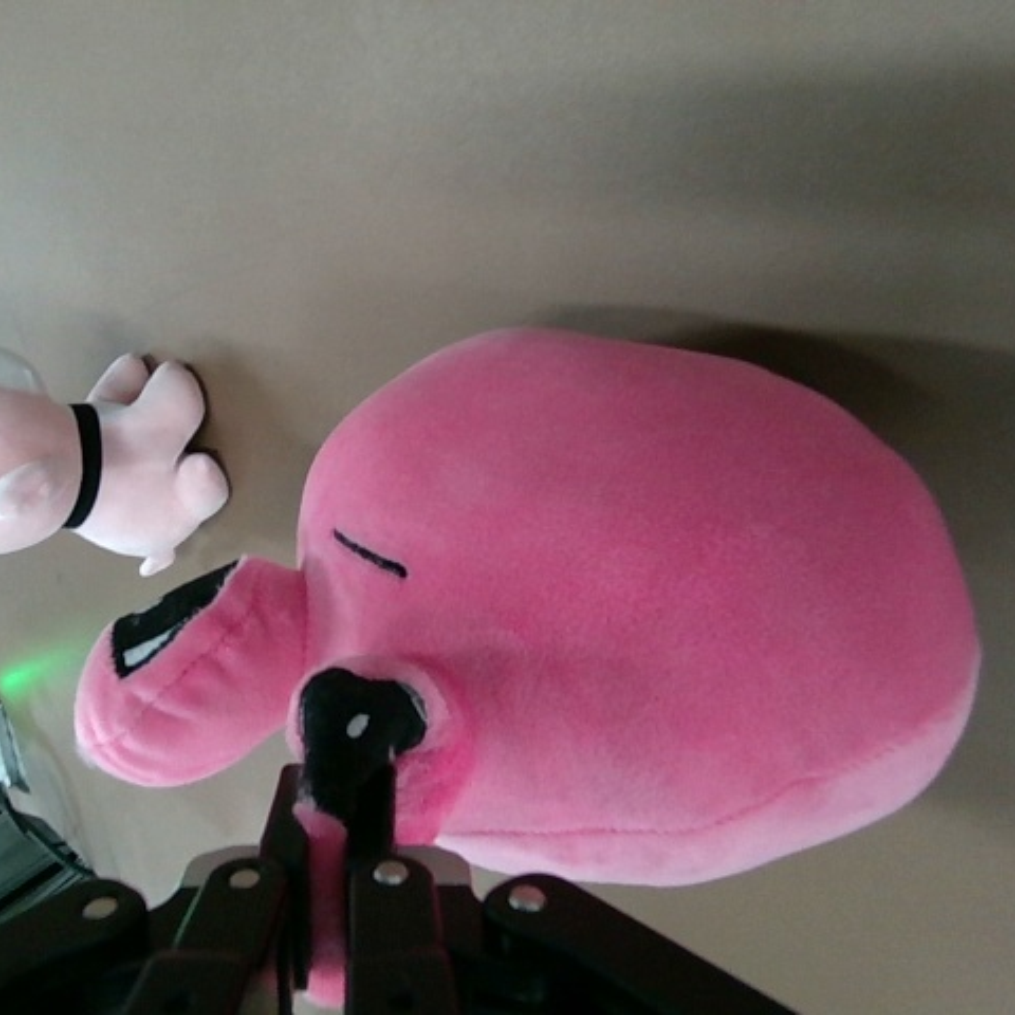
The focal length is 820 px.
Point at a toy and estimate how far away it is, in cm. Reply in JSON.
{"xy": [665, 616], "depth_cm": 16.5}
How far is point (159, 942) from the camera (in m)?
0.110
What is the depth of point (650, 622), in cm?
16.5
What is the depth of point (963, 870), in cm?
27.9
